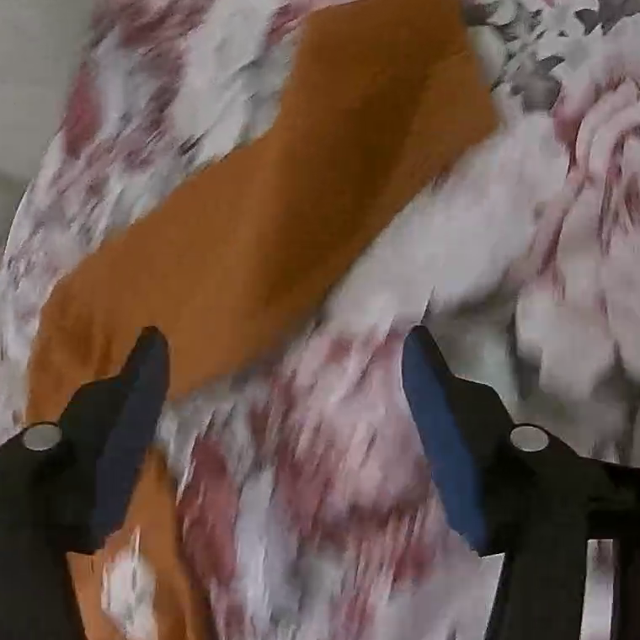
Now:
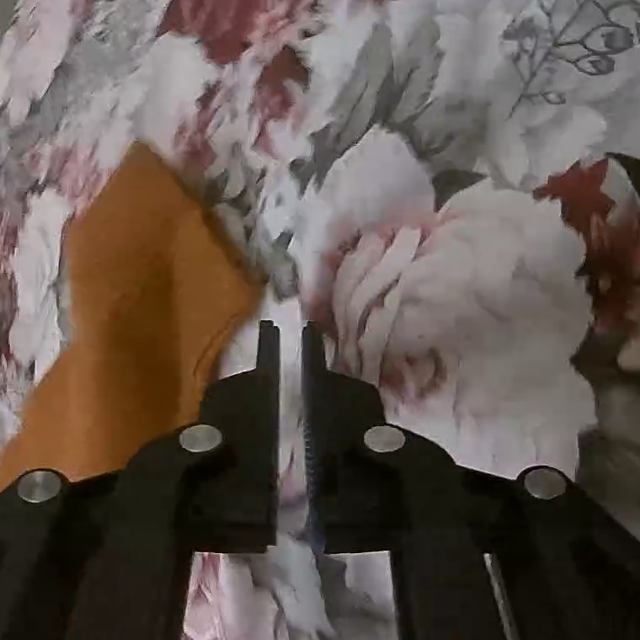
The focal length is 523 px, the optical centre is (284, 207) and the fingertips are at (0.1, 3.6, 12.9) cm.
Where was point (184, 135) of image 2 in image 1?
out of view
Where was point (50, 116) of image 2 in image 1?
out of view
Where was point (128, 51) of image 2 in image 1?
out of view
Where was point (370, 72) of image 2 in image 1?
out of view
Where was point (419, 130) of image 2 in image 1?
out of view
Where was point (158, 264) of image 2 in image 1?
[413, 60]
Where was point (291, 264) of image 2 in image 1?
[552, 83]
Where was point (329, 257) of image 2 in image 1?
[598, 87]
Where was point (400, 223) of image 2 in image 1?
out of view
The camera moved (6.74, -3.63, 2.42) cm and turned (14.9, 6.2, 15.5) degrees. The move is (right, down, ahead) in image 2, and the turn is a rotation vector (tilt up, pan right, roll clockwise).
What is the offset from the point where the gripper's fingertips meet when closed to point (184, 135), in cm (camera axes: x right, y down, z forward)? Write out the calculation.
In image 1: out of view, so can't triangulate
Depth ≈ 20.7 cm
Right of the camera = (x − centre x) × depth ÷ focal length = (184 − 284) × 20.7 ÷ 523 = -4.0 cm
Down from the camera = (y − centre y) × depth ÷ focal length = (135 − 207) × 20.7 ÷ 523 = -2.8 cm
Offset = (right, down, depth) − fingertips = (-4.0, -2.8, 20.7) − (0.1, 3.6, 12.9) = (-4.1, -6.4, 7.8) cm
Would closing now pinch that exact spot? no
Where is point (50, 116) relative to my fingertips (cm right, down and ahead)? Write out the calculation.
In image 1: out of view, so can't triangulate
Depth ≈ 30.2 cm
Right of the camera ≈ -14.7 cm
Down from the camera ≈ -5.7 cm
Offset = (right, down, depth) − fingertips = (-14.7, -5.7, 30.2) − (0.1, 3.6, 12.9) = (-14.8, -9.3, 17.3) cm
Would closing now pinch that exact spot? no
